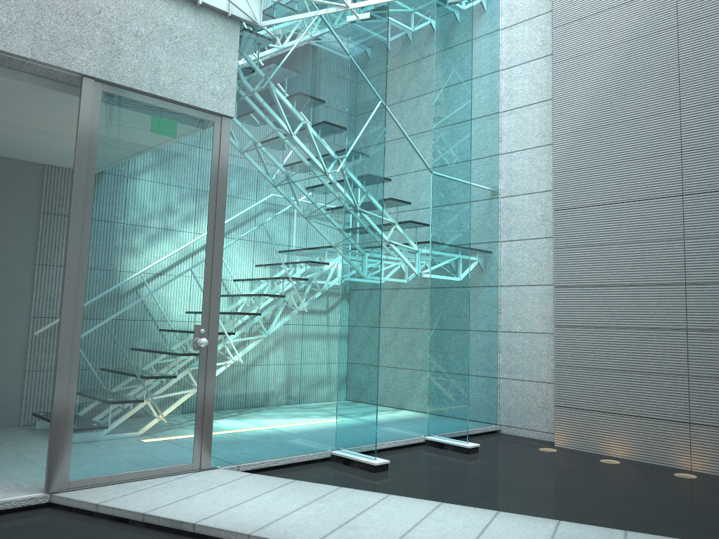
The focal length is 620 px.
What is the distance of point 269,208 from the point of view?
3904mm

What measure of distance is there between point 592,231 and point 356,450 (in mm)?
2446

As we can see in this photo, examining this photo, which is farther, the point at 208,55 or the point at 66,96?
the point at 208,55

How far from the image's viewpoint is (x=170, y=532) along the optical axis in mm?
2624

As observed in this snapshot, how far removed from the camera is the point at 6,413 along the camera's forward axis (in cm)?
458

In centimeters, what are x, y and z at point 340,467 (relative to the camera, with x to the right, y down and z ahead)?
(-12, 138, 390)

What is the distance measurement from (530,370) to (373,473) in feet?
6.68

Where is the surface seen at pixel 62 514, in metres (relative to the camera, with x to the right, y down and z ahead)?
(-1.35, 1.21, 2.82)

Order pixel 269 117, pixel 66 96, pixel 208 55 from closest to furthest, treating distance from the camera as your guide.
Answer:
pixel 66 96 → pixel 208 55 → pixel 269 117

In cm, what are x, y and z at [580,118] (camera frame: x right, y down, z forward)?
(176, -103, 497)

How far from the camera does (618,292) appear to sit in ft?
15.1

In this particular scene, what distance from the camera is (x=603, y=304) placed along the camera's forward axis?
4671mm

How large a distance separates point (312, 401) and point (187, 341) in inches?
38.8

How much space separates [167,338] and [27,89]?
150 centimetres

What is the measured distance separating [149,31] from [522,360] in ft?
12.6

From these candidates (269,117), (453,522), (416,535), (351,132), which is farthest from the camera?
(351,132)

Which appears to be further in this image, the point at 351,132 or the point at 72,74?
the point at 351,132

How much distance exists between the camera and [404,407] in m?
4.62

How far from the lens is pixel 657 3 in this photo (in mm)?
4622

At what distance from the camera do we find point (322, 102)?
14.0 feet

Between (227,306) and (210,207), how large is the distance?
586 mm

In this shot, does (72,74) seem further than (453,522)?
Yes

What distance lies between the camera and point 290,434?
12.8 feet
